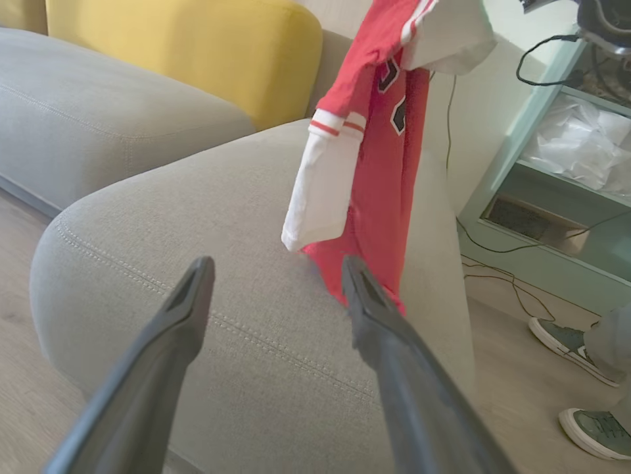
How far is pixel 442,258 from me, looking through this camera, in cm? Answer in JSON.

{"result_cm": 49}

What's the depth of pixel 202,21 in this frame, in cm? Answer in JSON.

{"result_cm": 97}

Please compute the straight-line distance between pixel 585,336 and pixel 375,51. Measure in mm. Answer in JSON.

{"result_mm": 1125}

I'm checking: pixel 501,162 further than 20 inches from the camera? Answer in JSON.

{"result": true}

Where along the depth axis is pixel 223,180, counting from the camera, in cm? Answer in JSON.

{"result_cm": 47}

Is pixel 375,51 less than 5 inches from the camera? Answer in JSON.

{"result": false}

